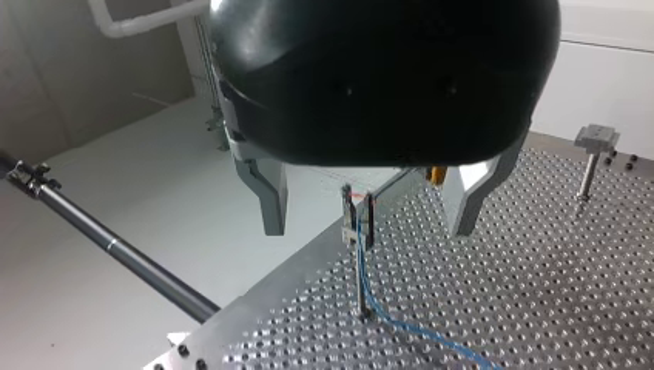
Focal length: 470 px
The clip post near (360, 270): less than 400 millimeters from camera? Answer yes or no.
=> no
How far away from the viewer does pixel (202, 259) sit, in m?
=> ~1.700 meters
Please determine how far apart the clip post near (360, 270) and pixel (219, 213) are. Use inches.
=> ~59.5 inches
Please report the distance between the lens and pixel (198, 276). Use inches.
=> ~64.2 inches
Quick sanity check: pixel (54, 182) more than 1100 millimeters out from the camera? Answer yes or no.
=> no
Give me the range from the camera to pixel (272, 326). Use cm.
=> ~51.8 centimeters
